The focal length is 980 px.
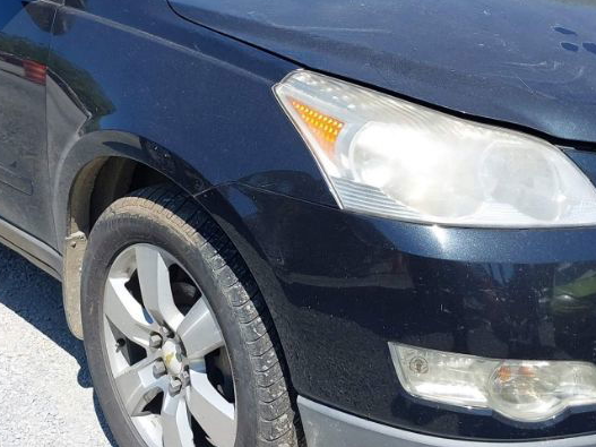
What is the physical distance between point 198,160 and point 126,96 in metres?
0.36

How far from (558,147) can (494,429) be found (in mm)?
587

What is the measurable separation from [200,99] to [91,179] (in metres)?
0.61

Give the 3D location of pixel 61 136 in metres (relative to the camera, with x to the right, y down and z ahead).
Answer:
(-0.68, -0.25, 2.76)

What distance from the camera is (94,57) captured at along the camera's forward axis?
2.62 meters

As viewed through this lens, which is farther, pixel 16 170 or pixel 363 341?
pixel 16 170

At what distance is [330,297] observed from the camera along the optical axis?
206 centimetres

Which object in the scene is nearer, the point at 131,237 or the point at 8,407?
the point at 131,237

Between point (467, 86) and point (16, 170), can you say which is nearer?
point (467, 86)

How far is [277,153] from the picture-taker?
2.13 metres

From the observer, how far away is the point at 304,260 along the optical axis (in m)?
2.08

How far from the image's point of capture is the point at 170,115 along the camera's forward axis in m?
2.36

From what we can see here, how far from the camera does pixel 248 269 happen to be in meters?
2.27

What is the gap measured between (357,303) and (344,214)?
0.18 meters

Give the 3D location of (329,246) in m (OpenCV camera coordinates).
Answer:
(0.06, 0.05, 2.04)

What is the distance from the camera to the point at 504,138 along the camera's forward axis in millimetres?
2062

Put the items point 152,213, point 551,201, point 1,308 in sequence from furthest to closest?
point 1,308, point 152,213, point 551,201

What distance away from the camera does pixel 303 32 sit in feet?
7.67

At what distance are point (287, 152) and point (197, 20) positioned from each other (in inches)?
21.0

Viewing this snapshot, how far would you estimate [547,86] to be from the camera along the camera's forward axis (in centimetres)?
216

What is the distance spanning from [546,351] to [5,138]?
1865 mm

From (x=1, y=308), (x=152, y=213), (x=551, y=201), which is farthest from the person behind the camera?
(x=1, y=308)

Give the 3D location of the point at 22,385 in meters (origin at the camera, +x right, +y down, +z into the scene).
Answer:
(-0.94, 0.55, 3.34)
